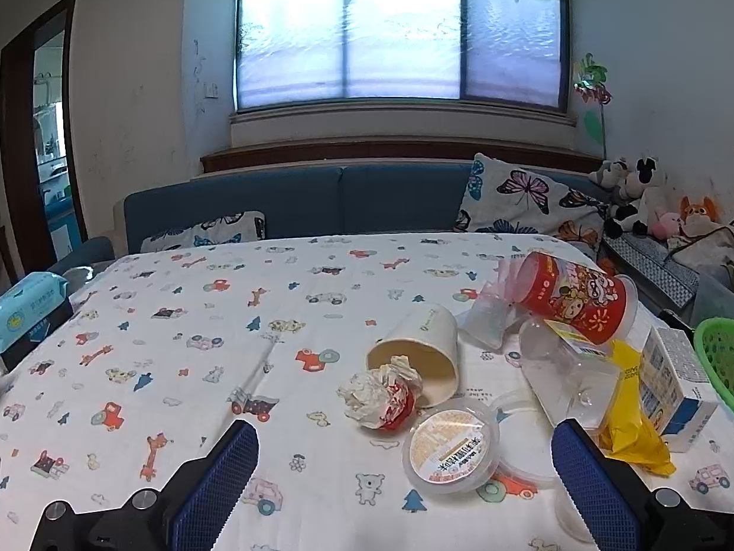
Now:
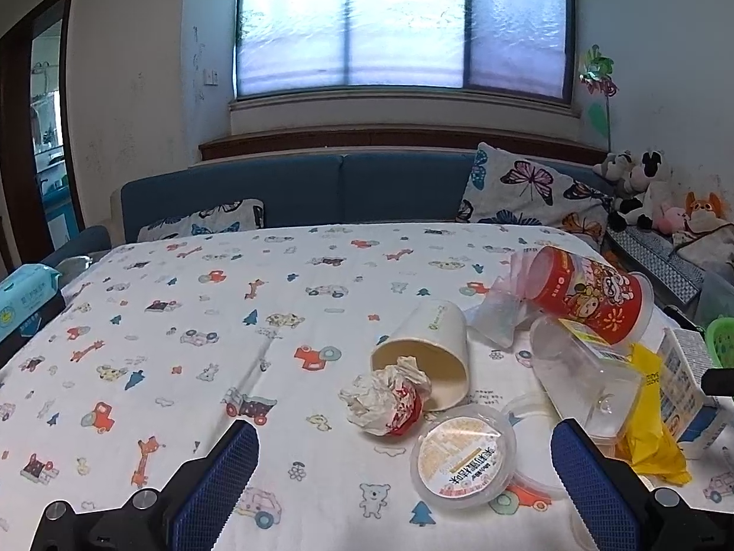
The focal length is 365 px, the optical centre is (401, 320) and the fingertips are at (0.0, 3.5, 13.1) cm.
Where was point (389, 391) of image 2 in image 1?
[383, 387]
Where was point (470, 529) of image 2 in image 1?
[459, 515]
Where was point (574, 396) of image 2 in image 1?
[558, 392]
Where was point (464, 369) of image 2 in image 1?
[453, 368]
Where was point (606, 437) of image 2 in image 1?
[589, 428]
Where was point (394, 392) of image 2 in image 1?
[387, 388]
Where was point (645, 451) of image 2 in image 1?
[625, 441]
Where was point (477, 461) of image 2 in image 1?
[464, 450]
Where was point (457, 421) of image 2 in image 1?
[446, 413]
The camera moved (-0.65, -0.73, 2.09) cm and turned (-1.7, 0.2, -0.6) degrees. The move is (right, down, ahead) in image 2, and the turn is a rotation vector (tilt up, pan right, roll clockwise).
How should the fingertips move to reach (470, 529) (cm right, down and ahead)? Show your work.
Same point in image 1: (459, 515)
Lens distortion: too large to triangulate
Depth ≈ 19.9 cm
Right of the camera ≈ 4.3 cm
Down from the camera ≈ 13.1 cm
Offset = (right, down, depth) - fingertips = (4.3, 13.1, 19.9) - (0.0, 3.5, 13.1) = (4.3, 9.6, 6.8) cm
Between the fingers? no
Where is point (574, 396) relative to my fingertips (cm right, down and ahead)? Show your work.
Same point in image 1: (558, 392)
Lens distortion: too large to triangulate
Depth ≈ 22.2 cm
Right of the camera ≈ 11.7 cm
Down from the camera ≈ 5.1 cm
Offset = (right, down, depth) - fingertips = (11.7, 5.1, 22.2) - (0.0, 3.5, 13.1) = (11.7, 1.6, 9.1) cm
Between the fingers? no
